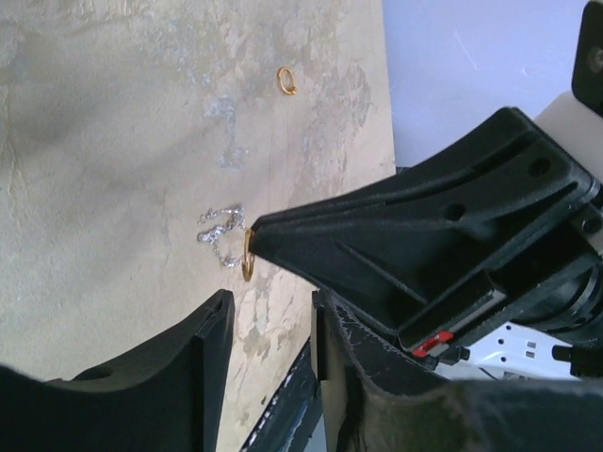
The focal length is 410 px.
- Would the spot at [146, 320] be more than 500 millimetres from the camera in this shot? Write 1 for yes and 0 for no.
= 0
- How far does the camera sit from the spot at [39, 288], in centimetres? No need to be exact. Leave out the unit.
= 20
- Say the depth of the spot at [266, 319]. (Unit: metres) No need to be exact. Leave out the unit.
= 0.38
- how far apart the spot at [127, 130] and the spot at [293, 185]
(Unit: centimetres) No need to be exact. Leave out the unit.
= 19
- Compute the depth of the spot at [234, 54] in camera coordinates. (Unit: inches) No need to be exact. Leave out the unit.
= 12
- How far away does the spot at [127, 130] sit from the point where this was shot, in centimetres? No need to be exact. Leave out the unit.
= 23
